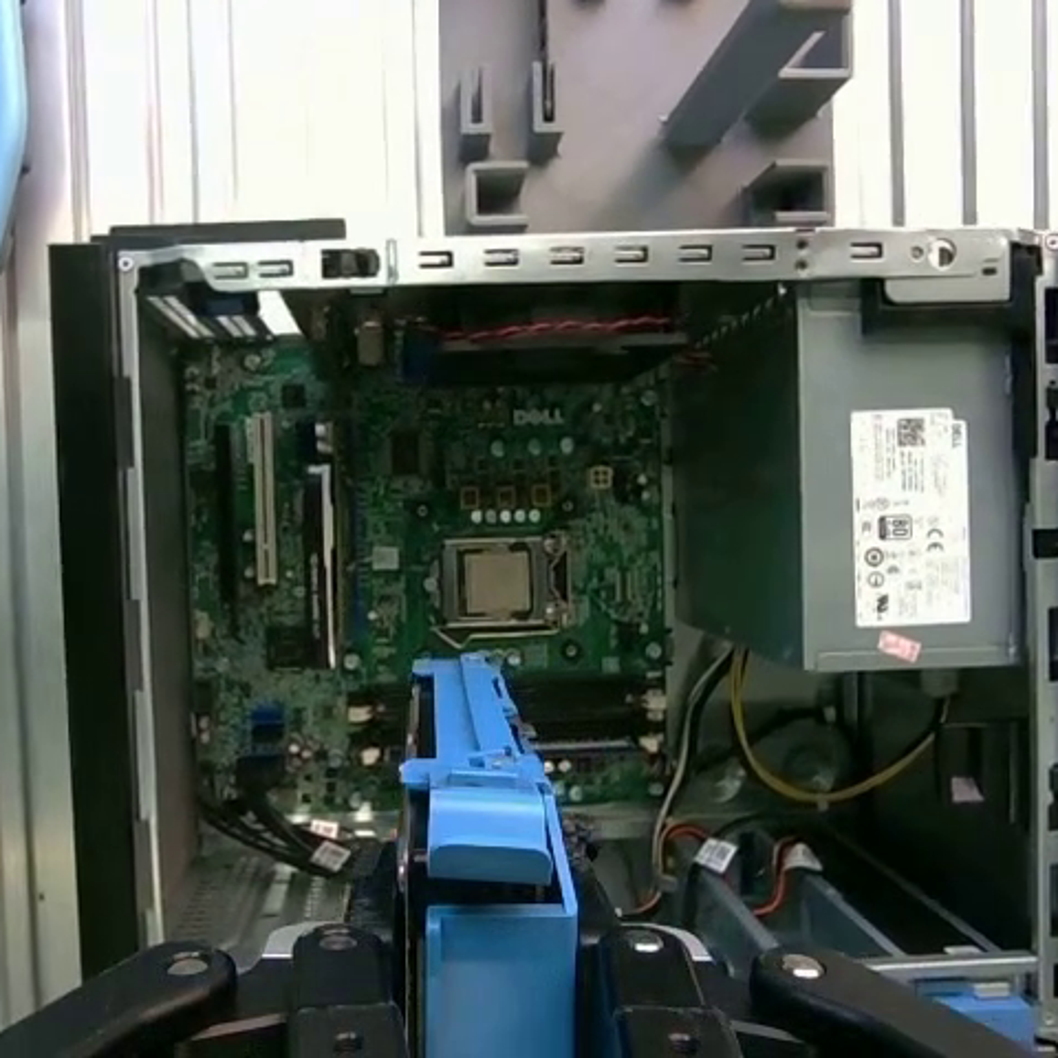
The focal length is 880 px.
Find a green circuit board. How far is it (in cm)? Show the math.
Pixel: (384, 523)
Endpoints: (190, 578), (661, 568)
Size in the image = √((661 - 190)² + (578 - 568)²) = 471 px
True size ≈ 24.3 cm
Depth = focal length × true size / size in the image = 880 × 24.3 / 471 = 45.4 cm
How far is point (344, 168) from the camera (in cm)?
45.7
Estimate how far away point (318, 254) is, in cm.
28.9
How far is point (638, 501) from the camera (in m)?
0.450
